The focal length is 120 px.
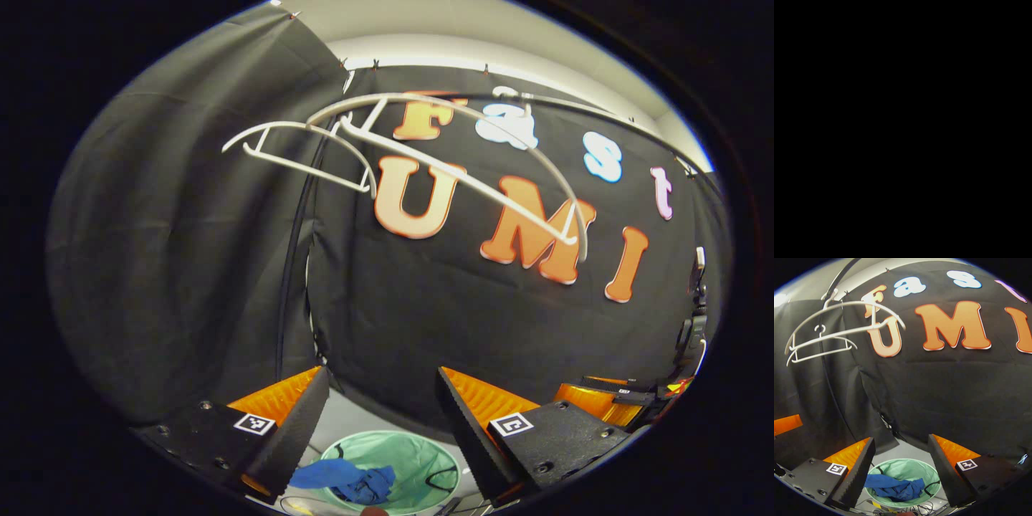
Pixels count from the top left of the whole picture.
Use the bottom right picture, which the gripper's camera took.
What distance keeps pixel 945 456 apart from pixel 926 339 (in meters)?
0.675

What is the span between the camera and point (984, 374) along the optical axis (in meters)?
0.511

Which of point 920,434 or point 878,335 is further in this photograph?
point 920,434

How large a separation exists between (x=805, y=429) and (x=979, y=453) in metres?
1.483

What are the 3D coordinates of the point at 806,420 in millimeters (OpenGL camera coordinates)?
(-791, -309, -655)

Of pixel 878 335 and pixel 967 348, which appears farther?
pixel 878 335

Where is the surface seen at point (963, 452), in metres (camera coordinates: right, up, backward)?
(0.065, -0.077, -0.090)

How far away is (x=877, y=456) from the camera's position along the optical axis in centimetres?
96.3

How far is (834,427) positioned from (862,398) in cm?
41.8

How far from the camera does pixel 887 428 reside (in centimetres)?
107.8

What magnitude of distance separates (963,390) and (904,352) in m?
0.465

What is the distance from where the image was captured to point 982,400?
56.2cm

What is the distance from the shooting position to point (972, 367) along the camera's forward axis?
1.777ft

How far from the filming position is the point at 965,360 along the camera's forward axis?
0.552m

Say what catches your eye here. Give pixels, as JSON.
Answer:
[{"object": "laundry hamper", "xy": [910, 468]}]

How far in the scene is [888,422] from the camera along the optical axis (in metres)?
1.122

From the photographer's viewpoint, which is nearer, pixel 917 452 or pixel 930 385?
pixel 930 385

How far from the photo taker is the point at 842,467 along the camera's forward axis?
0.200ft
